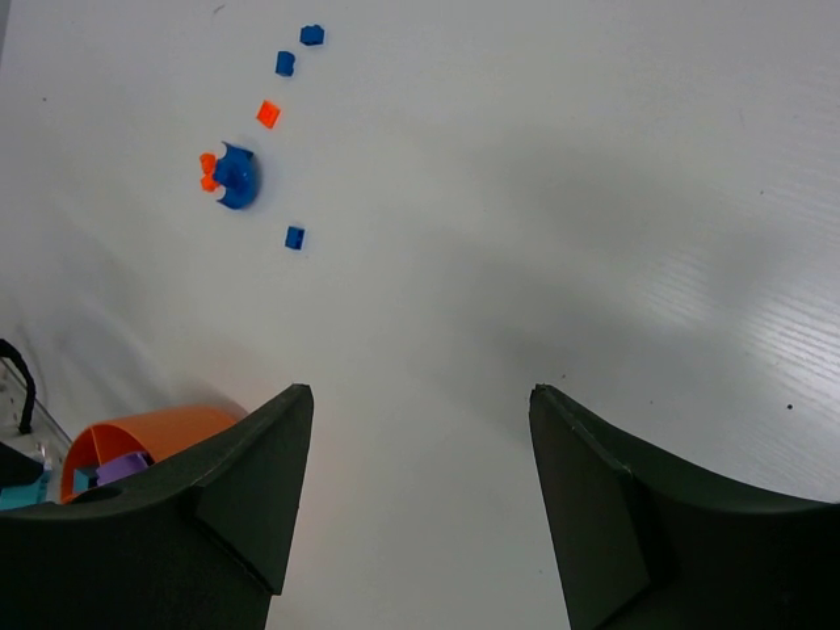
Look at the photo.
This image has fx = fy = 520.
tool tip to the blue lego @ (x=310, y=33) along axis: 31.1 cm.
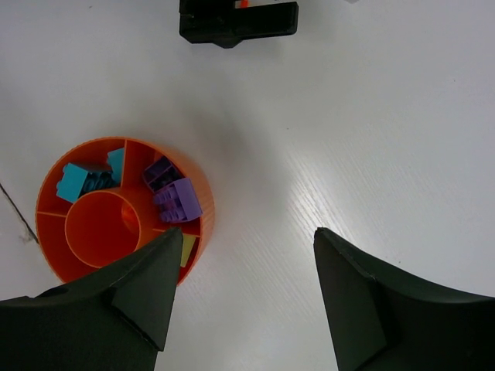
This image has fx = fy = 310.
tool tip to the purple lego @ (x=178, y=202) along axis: 6.5 cm.
